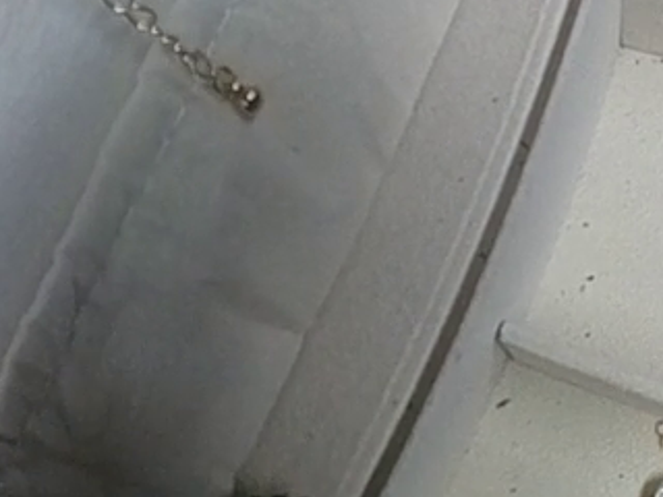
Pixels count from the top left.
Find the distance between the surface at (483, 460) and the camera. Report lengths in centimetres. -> Around 15.3 cm.
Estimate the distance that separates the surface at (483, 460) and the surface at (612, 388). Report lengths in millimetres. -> I'd say 36 mm.
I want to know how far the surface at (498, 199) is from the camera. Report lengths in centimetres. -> The camera is 11.4 cm from the surface at (498, 199).
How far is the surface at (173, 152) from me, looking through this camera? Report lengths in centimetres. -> It's about 8.7 cm away.
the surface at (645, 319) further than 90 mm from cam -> yes
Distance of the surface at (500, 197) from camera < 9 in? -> yes
